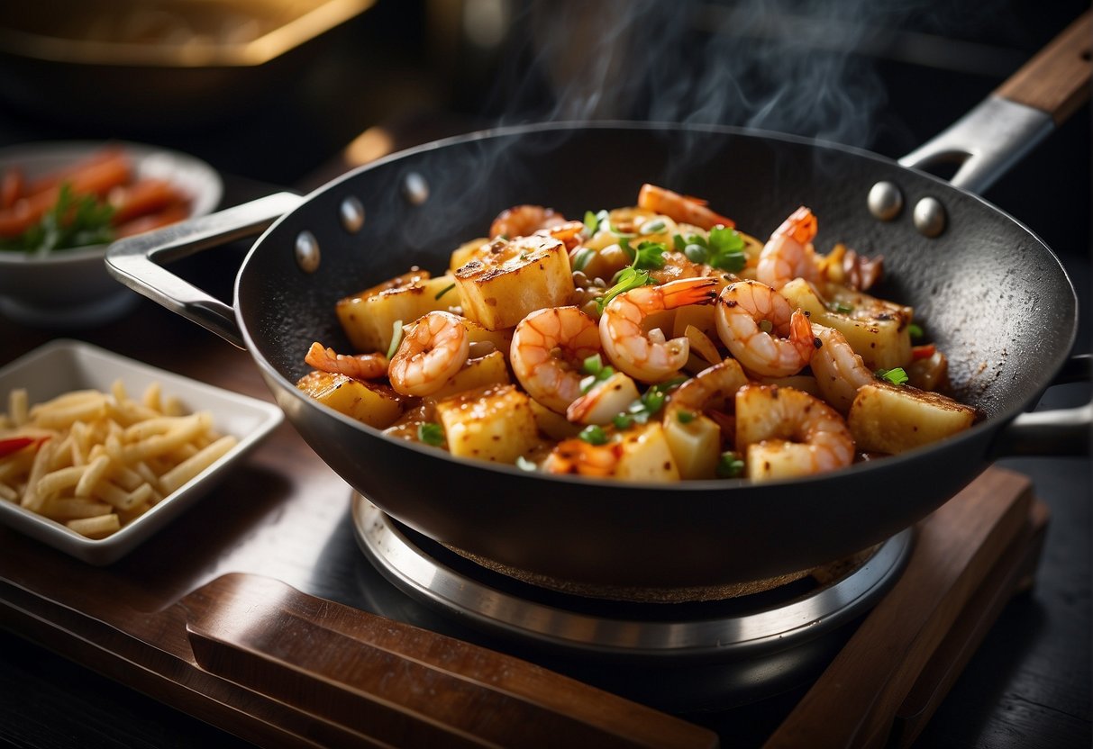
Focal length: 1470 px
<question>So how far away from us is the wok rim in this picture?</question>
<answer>It's 44.3 centimetres away.</answer>
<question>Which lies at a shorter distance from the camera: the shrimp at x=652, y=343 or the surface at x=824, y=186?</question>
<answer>It's the shrimp at x=652, y=343.</answer>
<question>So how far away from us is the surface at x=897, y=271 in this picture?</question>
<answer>Roughly 65.1 centimetres from the viewpoint.</answer>
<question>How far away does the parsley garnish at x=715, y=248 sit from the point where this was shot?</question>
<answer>Looks like 59.2 centimetres.</answer>
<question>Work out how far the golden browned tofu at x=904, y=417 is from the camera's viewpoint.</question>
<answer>Close to 51.6 centimetres.</answer>
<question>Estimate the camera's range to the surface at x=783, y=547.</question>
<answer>46.6 centimetres or so.</answer>
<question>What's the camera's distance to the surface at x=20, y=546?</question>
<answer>Maybe 58.2 centimetres.</answer>
